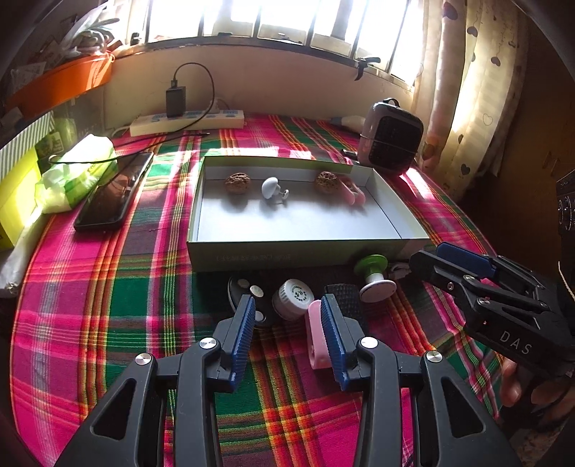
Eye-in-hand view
| the spot at pixel x=454, y=167 z distance from camera | 70.9 centimeters |
| the spot at pixel x=363, y=63 camera distance | 45.0 centimeters |
| camera range to the spot at pixel x=272, y=344 | 14.7 centimeters |
| the spot at pixel x=333, y=152 camera depth | 40.4 centimeters |
| the spot at pixel x=142, y=266 to the spot at pixel x=448, y=124 straight line | 68.1 centimeters |
